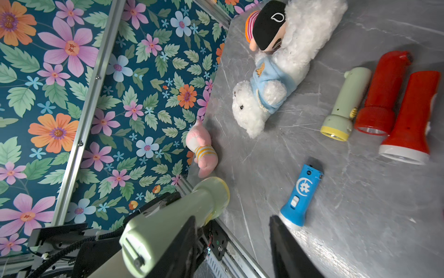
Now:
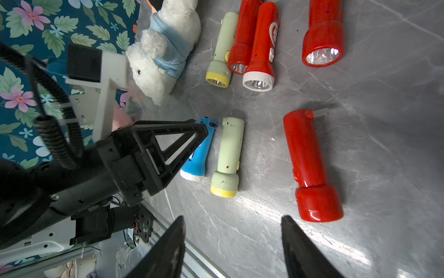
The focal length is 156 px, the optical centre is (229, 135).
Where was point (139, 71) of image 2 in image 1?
[241, 107]
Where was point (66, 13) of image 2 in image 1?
[173, 41]
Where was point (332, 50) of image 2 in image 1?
out of view
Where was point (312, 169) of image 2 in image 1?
out of view
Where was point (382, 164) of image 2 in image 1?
out of view
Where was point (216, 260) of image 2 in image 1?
out of view
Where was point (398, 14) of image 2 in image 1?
out of view
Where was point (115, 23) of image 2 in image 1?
[204, 47]
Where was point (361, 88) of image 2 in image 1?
out of view
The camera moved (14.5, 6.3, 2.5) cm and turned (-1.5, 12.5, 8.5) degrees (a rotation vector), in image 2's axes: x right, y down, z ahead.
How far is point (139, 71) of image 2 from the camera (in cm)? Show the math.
In image 1: (241, 107)
Lens distortion: small, but non-square pixels can throw off triangulation
Estimated depth ≈ 36.5 cm
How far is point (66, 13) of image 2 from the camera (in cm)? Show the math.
In image 1: (173, 41)
Lens distortion: small, but non-square pixels can throw off triangulation
Estimated depth ≈ 52.4 cm
